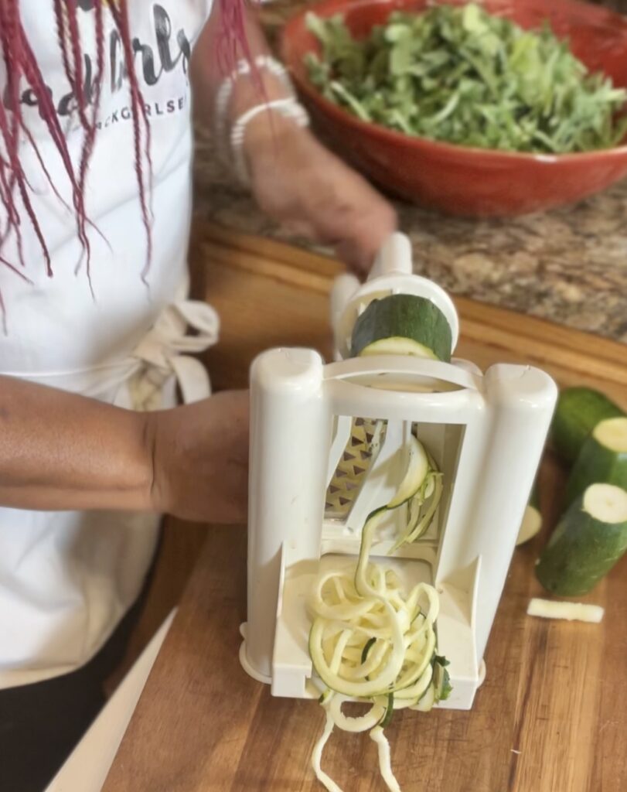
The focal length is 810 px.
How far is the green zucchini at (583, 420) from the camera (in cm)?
75.6
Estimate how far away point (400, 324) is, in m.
0.505
